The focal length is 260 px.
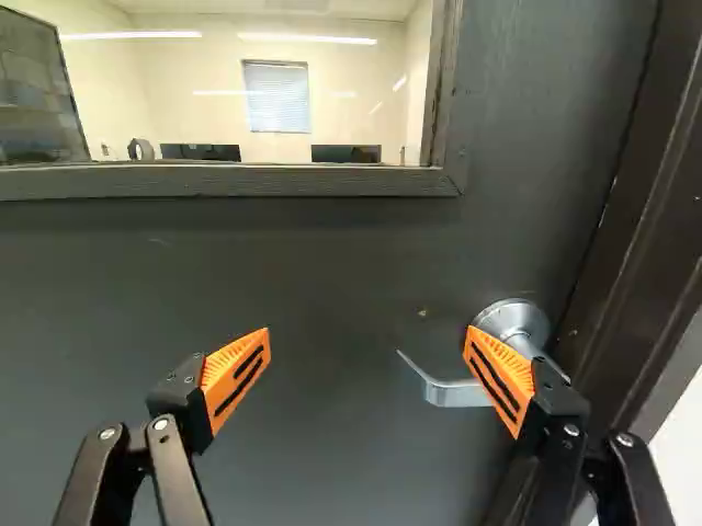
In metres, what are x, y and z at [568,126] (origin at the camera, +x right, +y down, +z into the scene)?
(0.163, -0.115, 0.201)

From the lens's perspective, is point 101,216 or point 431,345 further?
point 431,345

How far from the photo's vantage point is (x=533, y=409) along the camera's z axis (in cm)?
11.2

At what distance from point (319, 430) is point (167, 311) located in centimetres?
20.6

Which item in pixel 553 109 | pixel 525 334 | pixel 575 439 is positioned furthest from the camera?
pixel 525 334

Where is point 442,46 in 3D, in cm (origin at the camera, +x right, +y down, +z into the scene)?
(5.8, -15.8, 18.0)

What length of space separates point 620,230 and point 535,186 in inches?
3.17

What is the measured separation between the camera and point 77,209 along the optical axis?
0.644 feet

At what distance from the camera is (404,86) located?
0.650ft

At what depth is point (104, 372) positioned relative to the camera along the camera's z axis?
248 mm

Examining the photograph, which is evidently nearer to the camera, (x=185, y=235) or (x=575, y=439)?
(x=575, y=439)

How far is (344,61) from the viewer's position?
0.614 feet

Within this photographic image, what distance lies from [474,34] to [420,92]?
4.6cm

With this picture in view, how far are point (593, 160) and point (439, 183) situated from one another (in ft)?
0.445

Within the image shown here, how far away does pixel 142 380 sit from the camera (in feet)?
0.838

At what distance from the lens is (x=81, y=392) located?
0.255 meters

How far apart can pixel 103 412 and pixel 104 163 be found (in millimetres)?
252

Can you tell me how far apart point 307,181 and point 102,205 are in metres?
0.158

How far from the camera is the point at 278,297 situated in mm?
236

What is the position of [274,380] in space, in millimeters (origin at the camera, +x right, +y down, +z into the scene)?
(-87, 110, 270)

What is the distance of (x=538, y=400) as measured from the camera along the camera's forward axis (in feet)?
0.367

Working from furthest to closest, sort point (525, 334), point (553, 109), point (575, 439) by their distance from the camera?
point (525, 334) > point (553, 109) > point (575, 439)

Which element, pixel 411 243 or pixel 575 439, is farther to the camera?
pixel 411 243
